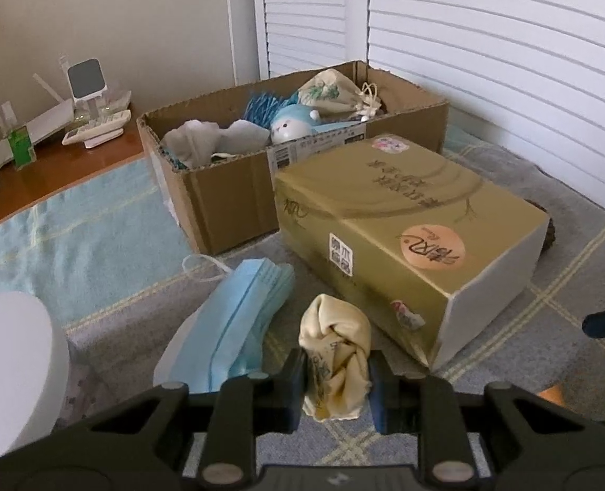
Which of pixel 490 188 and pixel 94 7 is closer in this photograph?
pixel 490 188

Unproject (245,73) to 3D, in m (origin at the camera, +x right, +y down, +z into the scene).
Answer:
(-0.153, -0.446, 0.941)

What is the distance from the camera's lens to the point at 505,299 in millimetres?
197

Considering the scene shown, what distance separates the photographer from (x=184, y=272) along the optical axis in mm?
258

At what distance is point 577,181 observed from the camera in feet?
1.03

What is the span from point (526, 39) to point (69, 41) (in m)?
0.87

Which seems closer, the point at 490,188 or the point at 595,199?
the point at 490,188

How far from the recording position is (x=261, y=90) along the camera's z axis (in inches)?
13.80

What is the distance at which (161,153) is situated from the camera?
240 mm

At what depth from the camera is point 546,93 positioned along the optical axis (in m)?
0.31

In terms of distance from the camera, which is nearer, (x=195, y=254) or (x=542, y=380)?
(x=542, y=380)

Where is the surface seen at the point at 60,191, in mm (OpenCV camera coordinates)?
(-265, -61, 367)

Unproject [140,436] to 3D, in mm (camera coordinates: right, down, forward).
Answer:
(-33, 37, 67)

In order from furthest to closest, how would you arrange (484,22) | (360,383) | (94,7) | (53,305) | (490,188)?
1. (94,7)
2. (484,22)
3. (53,305)
4. (490,188)
5. (360,383)

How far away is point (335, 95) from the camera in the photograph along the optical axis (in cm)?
34.3

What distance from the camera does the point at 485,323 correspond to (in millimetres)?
192

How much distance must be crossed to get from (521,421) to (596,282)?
0.22m

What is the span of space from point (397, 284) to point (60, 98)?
0.89 metres

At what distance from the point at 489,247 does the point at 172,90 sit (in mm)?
913

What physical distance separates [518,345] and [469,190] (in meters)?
0.09

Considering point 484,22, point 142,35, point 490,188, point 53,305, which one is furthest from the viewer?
point 142,35

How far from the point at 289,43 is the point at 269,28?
0.10 m

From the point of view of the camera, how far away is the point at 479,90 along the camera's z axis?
38.4cm
